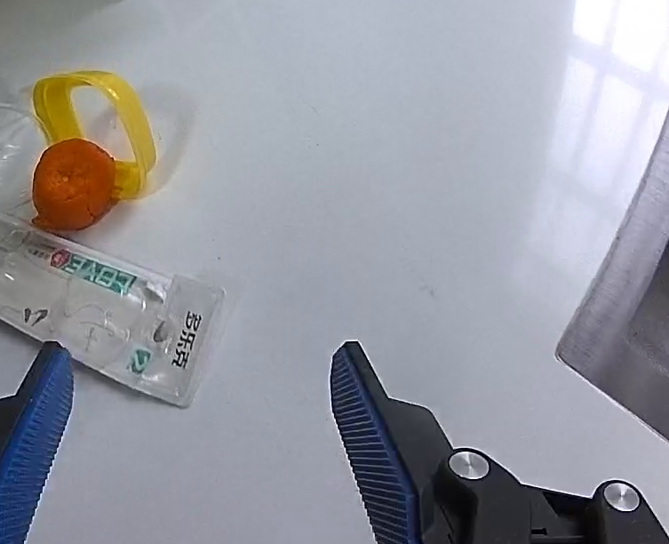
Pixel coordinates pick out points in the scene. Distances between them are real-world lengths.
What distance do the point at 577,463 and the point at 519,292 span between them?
73mm

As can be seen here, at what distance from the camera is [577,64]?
272 mm

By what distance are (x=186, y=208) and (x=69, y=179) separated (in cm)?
6.1

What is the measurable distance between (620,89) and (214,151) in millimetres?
228

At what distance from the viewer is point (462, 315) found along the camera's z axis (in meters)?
0.219

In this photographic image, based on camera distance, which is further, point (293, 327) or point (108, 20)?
point (108, 20)

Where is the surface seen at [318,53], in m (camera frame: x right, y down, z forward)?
(-0.005, -0.125, 0.300)

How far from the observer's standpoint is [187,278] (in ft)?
0.770

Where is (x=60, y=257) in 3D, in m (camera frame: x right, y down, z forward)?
(-0.139, -0.006, 0.254)

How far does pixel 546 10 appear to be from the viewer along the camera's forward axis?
0.295m

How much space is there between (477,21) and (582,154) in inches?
4.32

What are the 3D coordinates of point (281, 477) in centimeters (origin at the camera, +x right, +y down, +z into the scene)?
(-1.7, 7.8, 19.7)

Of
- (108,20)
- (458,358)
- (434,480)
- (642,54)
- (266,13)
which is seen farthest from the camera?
(108,20)

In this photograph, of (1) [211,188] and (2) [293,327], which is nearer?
(2) [293,327]

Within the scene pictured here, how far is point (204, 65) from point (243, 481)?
9.45 inches

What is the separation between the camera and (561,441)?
0.190 m

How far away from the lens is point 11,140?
1.012 feet

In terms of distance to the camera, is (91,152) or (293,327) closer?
(293,327)

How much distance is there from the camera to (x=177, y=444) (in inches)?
8.14

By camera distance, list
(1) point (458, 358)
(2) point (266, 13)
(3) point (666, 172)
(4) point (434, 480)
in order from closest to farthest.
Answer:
(4) point (434, 480) → (1) point (458, 358) → (3) point (666, 172) → (2) point (266, 13)

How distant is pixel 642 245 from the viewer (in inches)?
8.67

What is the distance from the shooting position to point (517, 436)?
193 millimetres

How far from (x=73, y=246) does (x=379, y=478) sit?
220mm
